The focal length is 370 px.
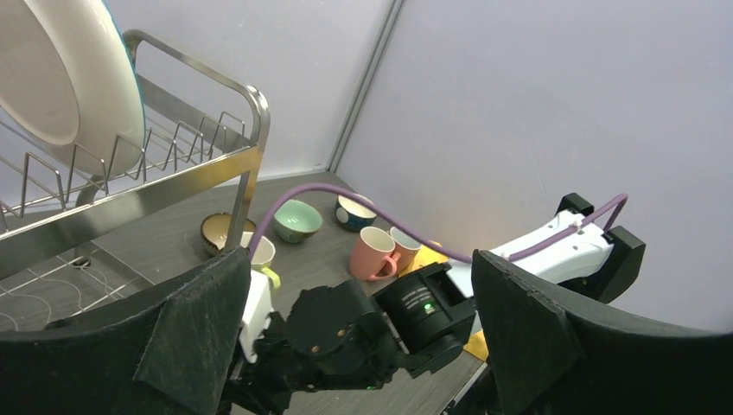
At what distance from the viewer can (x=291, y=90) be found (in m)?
0.949

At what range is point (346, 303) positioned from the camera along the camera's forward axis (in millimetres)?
284

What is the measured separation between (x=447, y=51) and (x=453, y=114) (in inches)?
6.26

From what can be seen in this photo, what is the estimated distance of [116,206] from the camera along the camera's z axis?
0.256 metres

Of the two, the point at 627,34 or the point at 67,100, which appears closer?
the point at 67,100

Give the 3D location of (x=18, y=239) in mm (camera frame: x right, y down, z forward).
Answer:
(-196, 17, 209)

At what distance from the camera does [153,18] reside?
0.642m

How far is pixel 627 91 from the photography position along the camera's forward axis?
0.726 m

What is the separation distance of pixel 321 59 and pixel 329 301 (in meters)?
0.813

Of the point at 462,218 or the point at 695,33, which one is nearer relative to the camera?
the point at 695,33

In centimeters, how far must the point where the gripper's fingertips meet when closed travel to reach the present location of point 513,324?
6.4

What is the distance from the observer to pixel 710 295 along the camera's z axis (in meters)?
0.697

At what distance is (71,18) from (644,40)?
87.3 cm

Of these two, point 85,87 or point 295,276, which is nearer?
point 85,87

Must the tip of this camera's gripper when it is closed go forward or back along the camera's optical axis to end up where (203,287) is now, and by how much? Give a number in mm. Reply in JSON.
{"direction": "back", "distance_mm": 44}

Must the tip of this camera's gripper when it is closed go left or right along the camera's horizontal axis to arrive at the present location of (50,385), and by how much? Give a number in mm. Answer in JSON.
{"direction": "left", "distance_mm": 45}

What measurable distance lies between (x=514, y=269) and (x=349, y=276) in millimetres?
741

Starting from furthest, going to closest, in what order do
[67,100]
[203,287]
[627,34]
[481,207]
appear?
1. [481,207]
2. [627,34]
3. [67,100]
4. [203,287]

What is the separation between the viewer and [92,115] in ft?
0.845

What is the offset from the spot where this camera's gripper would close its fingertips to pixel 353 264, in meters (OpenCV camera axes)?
(-0.027, 0.105, 0.685)

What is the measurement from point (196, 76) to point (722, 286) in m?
1.087

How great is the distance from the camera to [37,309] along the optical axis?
516 mm

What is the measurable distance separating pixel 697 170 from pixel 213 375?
87.4cm

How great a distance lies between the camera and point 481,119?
0.922m

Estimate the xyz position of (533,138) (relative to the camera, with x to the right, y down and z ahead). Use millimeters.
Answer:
(383, -162, 851)

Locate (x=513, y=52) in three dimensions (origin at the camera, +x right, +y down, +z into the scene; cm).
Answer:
(33.7, -36.0, 84.7)

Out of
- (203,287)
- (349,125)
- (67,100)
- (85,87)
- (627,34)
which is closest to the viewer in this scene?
(203,287)
